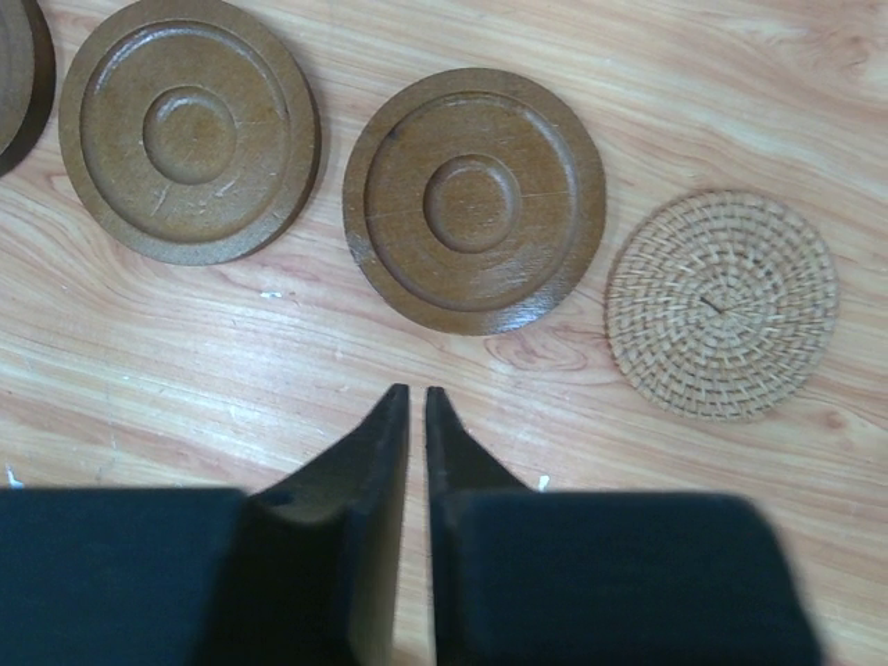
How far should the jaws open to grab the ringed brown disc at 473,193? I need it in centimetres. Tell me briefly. Around 10.8 cm, I'd say.
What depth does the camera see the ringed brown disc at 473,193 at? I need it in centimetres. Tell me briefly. Its depth is about 22.7 cm.
